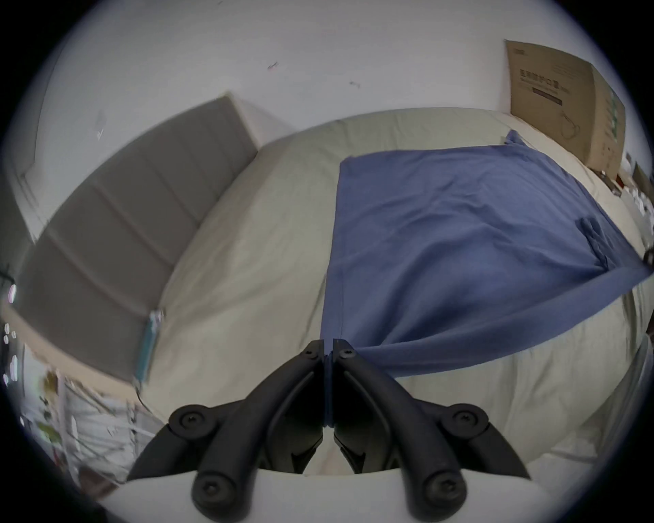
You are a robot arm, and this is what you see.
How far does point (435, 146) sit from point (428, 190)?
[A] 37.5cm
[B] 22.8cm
B
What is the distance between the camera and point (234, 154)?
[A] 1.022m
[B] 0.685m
B
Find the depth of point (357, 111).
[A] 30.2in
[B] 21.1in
A
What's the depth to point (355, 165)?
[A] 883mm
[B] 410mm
B
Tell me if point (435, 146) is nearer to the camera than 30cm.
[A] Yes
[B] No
B
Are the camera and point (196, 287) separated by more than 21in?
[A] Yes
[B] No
B
